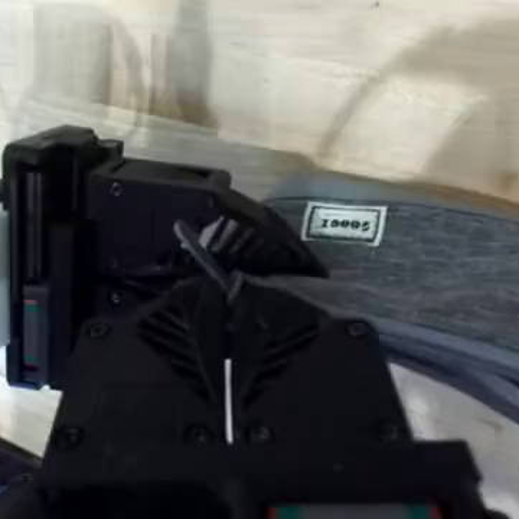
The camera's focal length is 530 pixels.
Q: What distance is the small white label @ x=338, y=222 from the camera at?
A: 243 millimeters
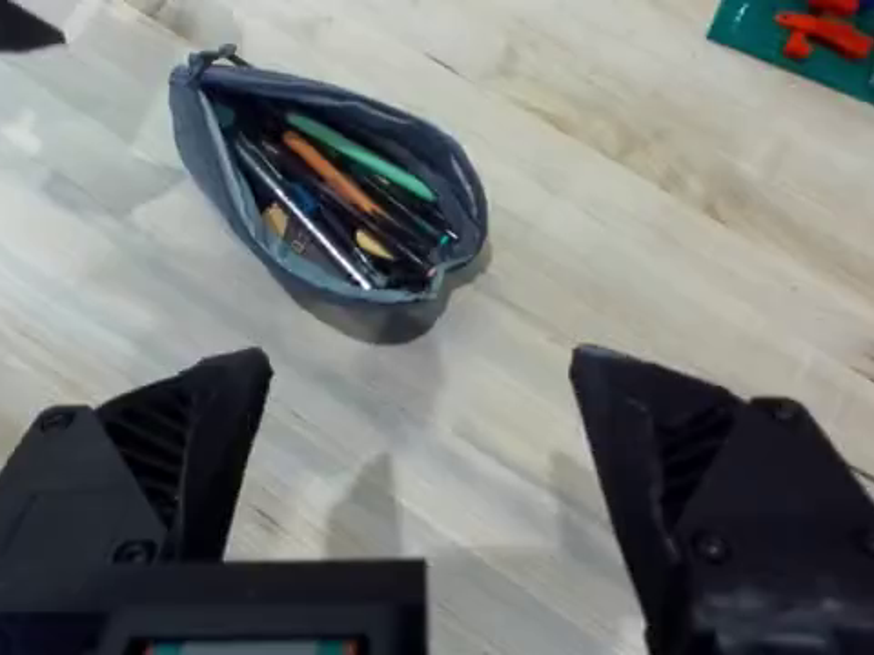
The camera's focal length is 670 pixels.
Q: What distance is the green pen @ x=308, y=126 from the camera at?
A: 433 millimeters
